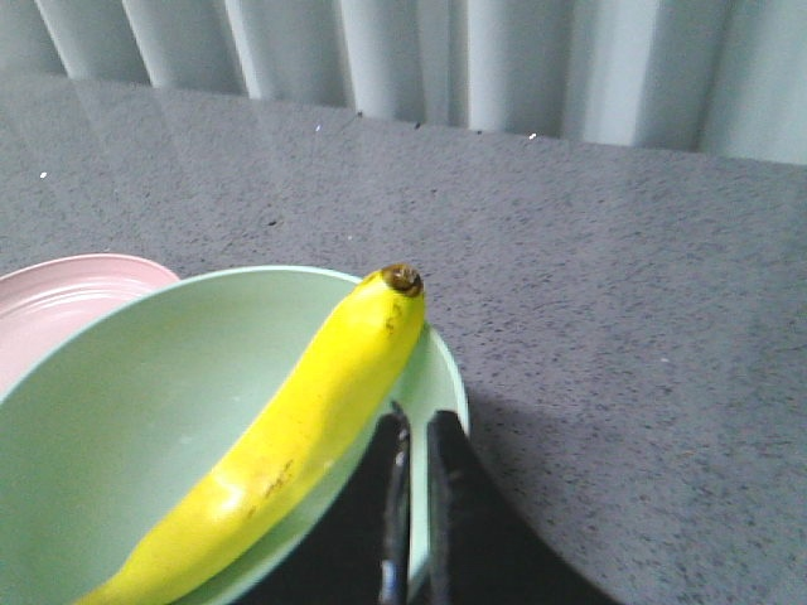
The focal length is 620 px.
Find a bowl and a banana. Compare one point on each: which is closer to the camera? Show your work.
Bowl: at (116, 422), depth ~ 29.4 cm
Banana: at (334, 390), depth ~ 25.7 cm
Depths: 25.7 < 29.4
Answer: banana
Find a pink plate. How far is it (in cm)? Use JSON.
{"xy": [52, 299], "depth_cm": 44.0}
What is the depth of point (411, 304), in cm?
24.9
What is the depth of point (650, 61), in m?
0.502
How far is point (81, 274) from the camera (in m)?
0.444
